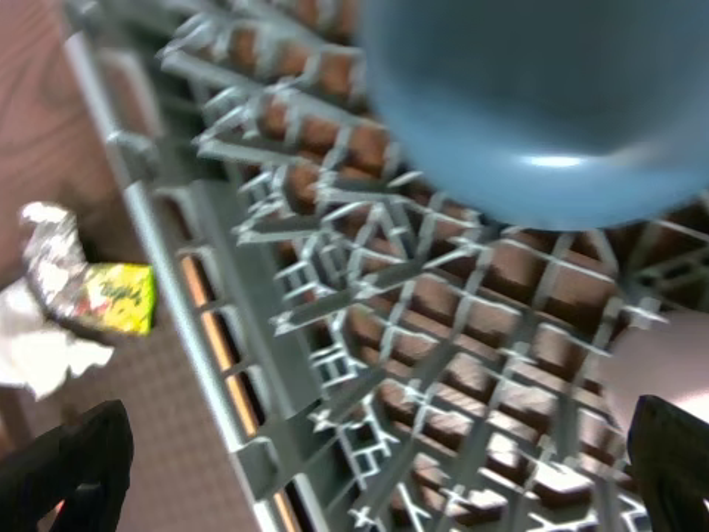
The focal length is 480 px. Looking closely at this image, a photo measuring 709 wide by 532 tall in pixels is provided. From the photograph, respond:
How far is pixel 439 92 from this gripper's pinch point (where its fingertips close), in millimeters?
143

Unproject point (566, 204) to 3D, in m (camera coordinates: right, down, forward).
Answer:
(0.086, -0.025, 0.188)

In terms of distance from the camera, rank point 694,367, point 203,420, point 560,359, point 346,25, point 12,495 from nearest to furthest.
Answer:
point 12,495 < point 694,367 < point 560,359 < point 346,25 < point 203,420

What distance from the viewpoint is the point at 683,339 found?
0.200 m

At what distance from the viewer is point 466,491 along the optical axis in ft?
0.732

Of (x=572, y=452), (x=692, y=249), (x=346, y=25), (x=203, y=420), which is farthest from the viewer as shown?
(x=203, y=420)

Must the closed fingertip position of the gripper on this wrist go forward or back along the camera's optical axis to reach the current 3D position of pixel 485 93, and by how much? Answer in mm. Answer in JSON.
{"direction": "forward", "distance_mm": 85}

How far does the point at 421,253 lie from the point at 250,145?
121 mm

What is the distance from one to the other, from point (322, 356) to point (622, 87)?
24.4 centimetres

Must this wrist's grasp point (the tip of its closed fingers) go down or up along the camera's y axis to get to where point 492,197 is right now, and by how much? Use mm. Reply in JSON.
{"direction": "up", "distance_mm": 64}

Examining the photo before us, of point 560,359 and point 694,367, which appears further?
point 560,359

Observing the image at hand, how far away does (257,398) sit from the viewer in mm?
294

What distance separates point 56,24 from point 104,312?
9.93 inches

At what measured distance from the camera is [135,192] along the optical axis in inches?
10.83

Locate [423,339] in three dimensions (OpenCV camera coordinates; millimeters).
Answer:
(46, 48, 314)

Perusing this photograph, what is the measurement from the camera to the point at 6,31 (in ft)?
1.487

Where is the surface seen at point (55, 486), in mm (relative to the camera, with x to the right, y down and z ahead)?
(-44, 33, 74)

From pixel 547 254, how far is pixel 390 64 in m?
0.132

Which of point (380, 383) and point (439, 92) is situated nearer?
point (439, 92)

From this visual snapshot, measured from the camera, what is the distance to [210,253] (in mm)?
301

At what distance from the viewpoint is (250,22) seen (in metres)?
0.331

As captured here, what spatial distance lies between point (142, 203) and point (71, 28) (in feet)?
0.366

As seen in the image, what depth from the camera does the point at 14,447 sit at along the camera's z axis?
51.2 cm

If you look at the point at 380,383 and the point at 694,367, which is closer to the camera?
the point at 694,367

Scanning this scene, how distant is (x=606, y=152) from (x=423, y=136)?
7.2cm

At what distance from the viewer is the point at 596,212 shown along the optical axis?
0.618ft

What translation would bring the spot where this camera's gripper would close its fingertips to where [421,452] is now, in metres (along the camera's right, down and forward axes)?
(0.038, 0.086, 0.212)
